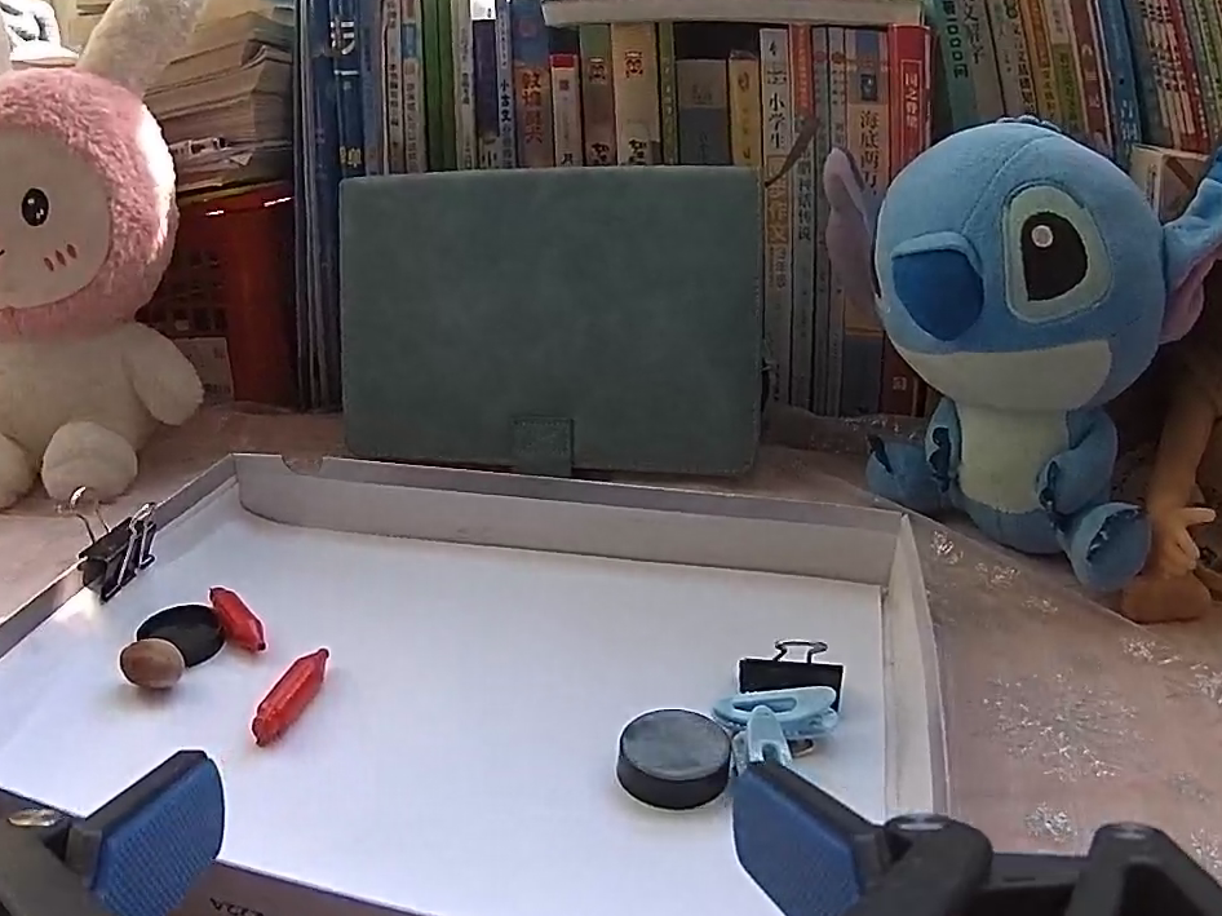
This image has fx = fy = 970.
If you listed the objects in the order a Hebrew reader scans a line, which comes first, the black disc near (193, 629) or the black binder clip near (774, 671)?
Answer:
The black binder clip
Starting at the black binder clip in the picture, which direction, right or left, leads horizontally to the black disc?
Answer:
Left
